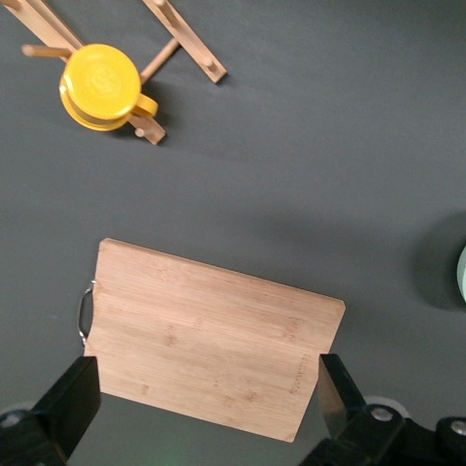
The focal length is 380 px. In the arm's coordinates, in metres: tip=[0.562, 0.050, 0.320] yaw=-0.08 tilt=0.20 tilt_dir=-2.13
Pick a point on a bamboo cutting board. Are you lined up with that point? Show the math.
Bamboo cutting board: pixel (212, 335)
Spot straight below the gripper: (249, 218)
Error right in the image ~ -0.052 m
Error up in the image ~ -0.162 m
Image right, in the arm's axes = (cos(yaw), sin(yaw)) = (cos(-0.08), sin(-0.08)) = (0.997, -0.080)
Image up, in the arm's axes = (-sin(yaw), cos(yaw)) = (0.080, 0.997)
Move = error right * image right + error up * image up = -0.052 * (0.997, -0.080) + (-0.162) * (0.080, 0.997) = (-0.065, -0.157) m
Target = tip + move = (0.562, 0.050) + (-0.065, -0.157) = (0.497, -0.107) m
Distance to move = sqrt((-0.065)**2 + (-0.157)**2) = 0.170 m
Lined up (within 0.02 m)? 0.170 >= 0.02, so no
